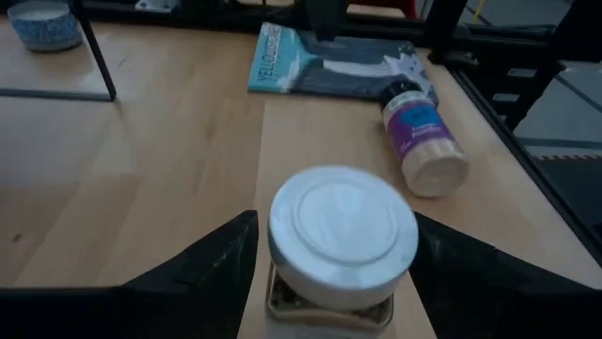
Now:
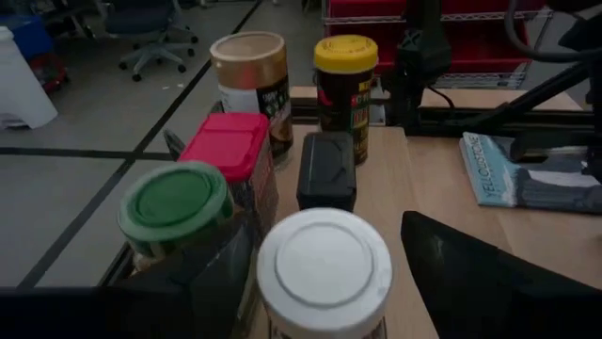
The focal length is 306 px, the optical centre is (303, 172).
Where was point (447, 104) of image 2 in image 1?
[260, 2]
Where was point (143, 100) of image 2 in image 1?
out of view
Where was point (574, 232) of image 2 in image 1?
[346, 116]
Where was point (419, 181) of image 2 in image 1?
[186, 67]
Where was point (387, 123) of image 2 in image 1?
[175, 9]
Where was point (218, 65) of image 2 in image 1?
out of view
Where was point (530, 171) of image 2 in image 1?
[326, 61]
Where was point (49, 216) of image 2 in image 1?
out of view
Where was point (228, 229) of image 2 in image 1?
on the gripper
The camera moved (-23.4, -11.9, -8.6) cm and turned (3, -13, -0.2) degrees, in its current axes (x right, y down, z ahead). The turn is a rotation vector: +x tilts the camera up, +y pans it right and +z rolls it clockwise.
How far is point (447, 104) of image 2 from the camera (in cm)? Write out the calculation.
Same point in image 1: (260, 2)
Lens distortion: small
Without the rotation = (260, 2) rotated by (-3, 13, 0.2) degrees = (331, 23)
Parallax in x = 331 − 447 = -116 px
Pixels from centre = 331 − 303 = 28 px
Depth = (focal length × move right − pixels from centre × move ahead) / parallax = (306 × (-23.4) − 28 × (-8.6)) / (-116) = (-7160.4 − (-240.8)) / (-116) = -6919.6 / (-116) = 59.7 cm
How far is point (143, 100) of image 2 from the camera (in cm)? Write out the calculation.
Same point in image 1: out of view, so can't triangulate
Depth by eye ≈ 243.2 cm
